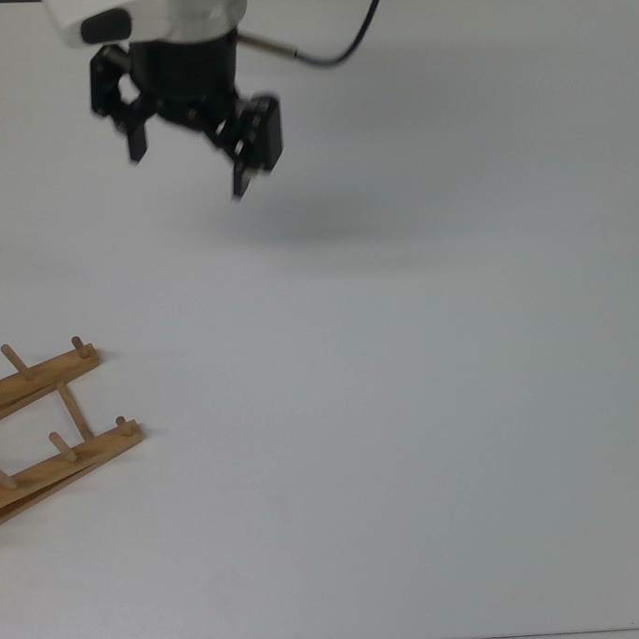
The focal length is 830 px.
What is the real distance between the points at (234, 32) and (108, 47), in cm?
11.0
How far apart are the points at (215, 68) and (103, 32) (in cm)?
8.5
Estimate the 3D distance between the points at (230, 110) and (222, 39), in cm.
6.5
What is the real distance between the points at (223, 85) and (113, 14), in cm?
10.5
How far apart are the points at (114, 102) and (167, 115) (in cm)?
5.4
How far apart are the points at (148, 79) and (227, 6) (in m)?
0.084
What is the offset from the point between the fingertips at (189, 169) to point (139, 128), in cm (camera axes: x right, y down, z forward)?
-3.8, -3.1, -1.9
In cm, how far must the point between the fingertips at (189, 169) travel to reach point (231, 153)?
6.8
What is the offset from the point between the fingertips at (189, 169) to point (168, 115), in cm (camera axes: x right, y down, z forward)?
-0.7, -3.2, -6.1
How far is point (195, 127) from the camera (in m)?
0.638
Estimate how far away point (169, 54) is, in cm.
55.3
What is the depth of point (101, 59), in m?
0.615
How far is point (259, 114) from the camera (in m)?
0.604
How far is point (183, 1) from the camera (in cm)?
51.1
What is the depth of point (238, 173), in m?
0.666
